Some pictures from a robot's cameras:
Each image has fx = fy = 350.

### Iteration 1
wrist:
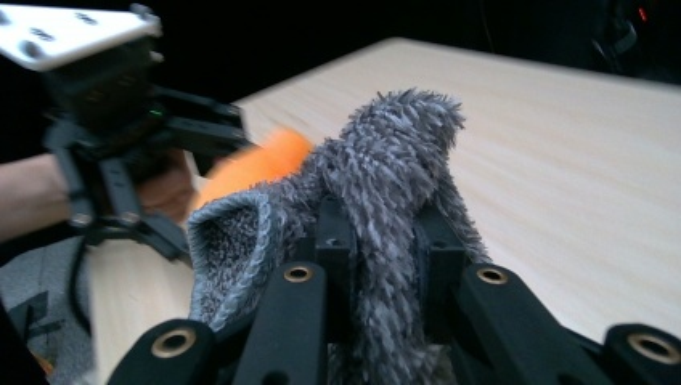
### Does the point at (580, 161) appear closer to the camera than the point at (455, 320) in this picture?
No

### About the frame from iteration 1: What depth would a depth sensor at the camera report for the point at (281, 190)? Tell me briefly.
I'd estimate 9.5 cm.


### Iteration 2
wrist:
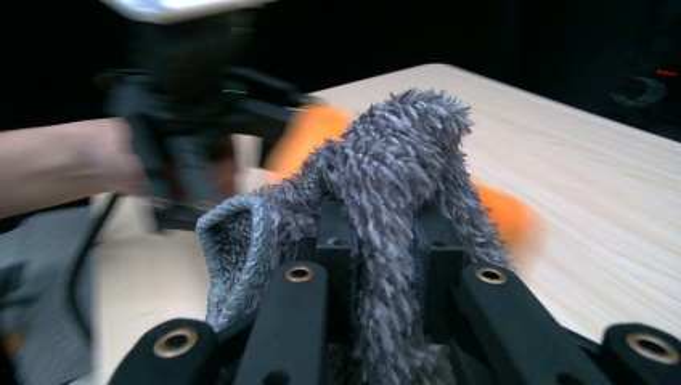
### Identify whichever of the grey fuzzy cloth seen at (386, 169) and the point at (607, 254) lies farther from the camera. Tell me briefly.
The point at (607, 254), it's more distant.

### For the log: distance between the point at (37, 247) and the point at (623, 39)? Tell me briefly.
Just about 238.9 cm.

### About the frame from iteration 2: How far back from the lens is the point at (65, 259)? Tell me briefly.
Maybe 128.7 cm.

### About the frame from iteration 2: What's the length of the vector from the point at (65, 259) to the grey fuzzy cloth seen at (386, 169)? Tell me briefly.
It comes to 160.5 cm.

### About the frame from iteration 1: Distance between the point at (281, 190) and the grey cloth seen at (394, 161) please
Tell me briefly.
~3.1 cm

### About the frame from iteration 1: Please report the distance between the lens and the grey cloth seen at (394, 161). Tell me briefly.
Roughly 8.5 cm from the viewpoint.

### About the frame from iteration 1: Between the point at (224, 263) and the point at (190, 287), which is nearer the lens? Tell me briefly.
The point at (224, 263) is nearer.

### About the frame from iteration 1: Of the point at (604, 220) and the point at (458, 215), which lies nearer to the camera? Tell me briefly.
The point at (458, 215) is nearer.

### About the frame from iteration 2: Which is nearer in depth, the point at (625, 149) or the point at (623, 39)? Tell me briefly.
Should be the point at (625, 149).

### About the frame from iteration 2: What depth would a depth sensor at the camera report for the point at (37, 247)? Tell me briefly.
134.5 cm, roughly.

